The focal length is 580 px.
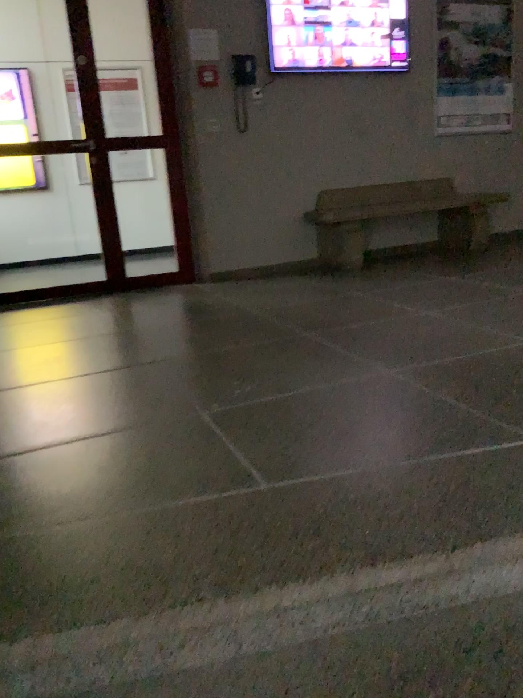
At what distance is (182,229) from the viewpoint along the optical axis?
447 cm

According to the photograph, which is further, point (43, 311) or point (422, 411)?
point (43, 311)

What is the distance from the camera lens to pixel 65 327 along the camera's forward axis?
3281 mm

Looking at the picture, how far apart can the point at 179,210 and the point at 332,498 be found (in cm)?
345

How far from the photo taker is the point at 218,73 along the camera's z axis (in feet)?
14.1

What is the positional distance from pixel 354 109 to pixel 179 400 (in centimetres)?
361

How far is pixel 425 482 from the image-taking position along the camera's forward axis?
138cm

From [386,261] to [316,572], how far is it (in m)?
3.90

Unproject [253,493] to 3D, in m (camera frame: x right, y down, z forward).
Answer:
(-0.02, 0.36, 1.38)

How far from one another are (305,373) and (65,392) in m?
0.91

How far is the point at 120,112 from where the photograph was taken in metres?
4.46

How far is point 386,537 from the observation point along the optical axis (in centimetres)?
118

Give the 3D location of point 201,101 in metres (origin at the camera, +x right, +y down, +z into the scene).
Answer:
(-0.44, -1.78, 4.31)

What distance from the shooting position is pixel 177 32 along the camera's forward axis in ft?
13.5

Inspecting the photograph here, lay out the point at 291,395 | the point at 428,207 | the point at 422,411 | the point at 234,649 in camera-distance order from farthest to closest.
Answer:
1. the point at 428,207
2. the point at 291,395
3. the point at 422,411
4. the point at 234,649

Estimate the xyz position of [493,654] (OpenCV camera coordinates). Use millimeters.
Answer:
(435, 585, 1089)

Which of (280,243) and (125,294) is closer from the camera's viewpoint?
(125,294)

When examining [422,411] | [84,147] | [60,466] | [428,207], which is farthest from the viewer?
[428,207]

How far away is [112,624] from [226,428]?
793 millimetres

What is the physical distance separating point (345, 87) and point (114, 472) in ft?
13.4

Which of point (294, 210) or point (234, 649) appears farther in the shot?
point (294, 210)

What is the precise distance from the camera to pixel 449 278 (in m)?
3.86

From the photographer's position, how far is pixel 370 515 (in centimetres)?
126
